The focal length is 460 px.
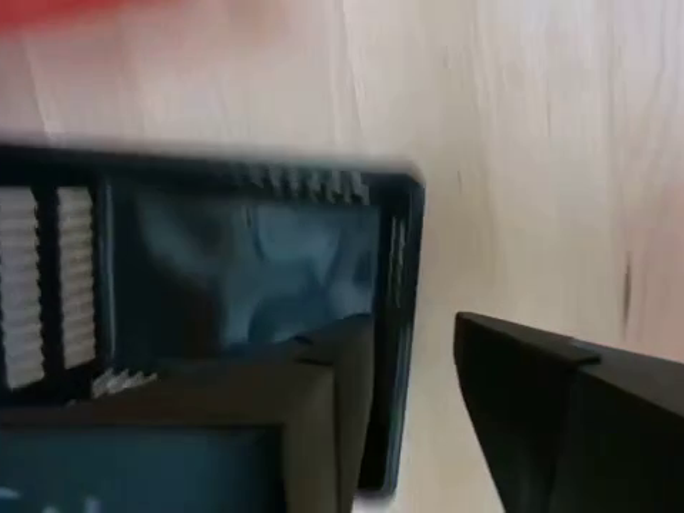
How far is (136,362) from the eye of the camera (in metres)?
0.203

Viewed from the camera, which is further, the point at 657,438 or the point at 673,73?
the point at 673,73

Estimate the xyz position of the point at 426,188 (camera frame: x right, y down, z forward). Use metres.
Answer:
(0.033, -0.026, 0.179)

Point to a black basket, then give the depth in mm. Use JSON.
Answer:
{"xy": [183, 271], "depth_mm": 194}

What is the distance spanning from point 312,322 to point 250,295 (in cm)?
2.8

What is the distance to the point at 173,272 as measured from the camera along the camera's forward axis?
0.195 meters

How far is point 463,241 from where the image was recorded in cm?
18.0

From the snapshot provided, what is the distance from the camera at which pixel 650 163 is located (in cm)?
16.6

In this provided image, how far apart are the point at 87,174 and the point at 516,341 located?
180 millimetres

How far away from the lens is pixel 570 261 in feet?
0.573

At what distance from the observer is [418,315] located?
186 millimetres

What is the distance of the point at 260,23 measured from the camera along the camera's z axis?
0.591 ft

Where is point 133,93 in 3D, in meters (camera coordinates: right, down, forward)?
(-0.084, -0.066, 0.191)

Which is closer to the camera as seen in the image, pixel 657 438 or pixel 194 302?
pixel 657 438

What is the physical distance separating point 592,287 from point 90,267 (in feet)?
0.662

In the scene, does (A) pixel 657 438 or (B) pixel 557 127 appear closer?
(A) pixel 657 438

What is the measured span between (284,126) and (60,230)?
0.309 feet

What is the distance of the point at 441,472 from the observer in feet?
0.632
